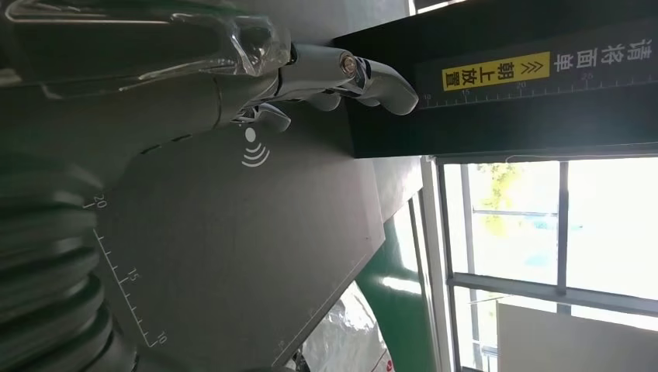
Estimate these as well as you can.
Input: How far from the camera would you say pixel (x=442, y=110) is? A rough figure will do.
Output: 13 inches.
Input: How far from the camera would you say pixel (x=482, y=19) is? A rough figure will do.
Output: 11 inches.
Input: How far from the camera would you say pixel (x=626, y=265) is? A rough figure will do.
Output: 96 inches.
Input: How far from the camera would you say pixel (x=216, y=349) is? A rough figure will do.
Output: 9 inches.
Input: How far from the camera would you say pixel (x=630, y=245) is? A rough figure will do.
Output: 95 inches.
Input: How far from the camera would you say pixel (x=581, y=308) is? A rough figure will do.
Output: 103 inches.
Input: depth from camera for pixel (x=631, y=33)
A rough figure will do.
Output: 9 inches.
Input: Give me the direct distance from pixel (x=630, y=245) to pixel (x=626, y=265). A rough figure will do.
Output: 6 inches.
